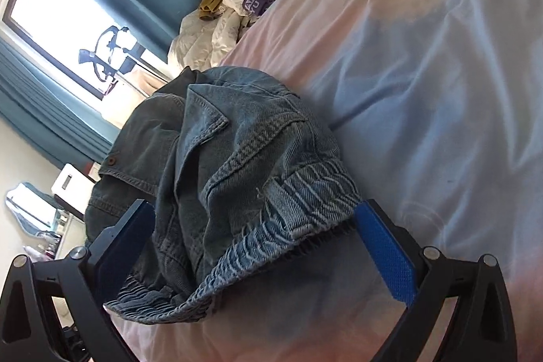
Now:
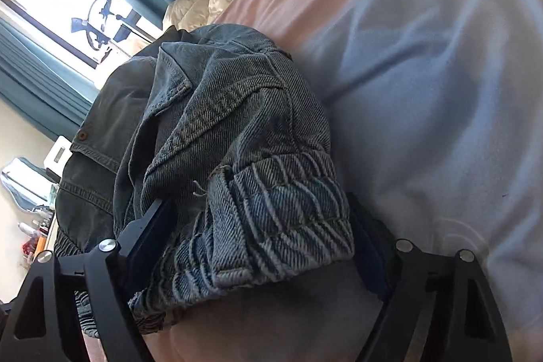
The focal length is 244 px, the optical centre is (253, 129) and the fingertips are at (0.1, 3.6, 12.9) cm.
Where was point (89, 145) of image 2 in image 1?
[118, 169]
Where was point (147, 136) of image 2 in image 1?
[191, 160]
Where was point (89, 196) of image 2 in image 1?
[120, 213]
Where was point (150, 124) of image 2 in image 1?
[195, 151]
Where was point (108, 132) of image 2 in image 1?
[138, 158]
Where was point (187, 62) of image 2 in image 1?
[220, 103]
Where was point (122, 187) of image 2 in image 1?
[165, 202]
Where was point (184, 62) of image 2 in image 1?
[218, 102]
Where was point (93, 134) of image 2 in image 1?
[122, 159]
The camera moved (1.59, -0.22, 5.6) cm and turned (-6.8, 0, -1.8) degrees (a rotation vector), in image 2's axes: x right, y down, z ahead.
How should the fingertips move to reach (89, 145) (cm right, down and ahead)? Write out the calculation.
Same point in image 1: (118, 169)
Lens distortion: too large to triangulate
Depth by eye ≈ 21.2 cm
Right of the camera ≈ -17.0 cm
Down from the camera ≈ 1.6 cm
From the fingertips = (right, down, depth) - fingertips = (-17.0, 1.6, 21.2) - (0.1, 3.6, 12.9) = (-17.1, -2.0, 8.3) cm
Is that point where the fingertips would close? no
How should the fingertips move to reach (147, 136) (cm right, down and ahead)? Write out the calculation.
Same point in image 1: (191, 160)
Lens distortion: too large to triangulate
Depth by eye ≈ 14.5 cm
Right of the camera ≈ -6.8 cm
Down from the camera ≈ 0.4 cm
From the fingertips = (right, down, depth) - fingertips = (-6.8, 0.4, 14.5) - (0.1, 3.6, 12.9) = (-6.9, -3.2, 1.6) cm
Is that point where the fingertips would close? no
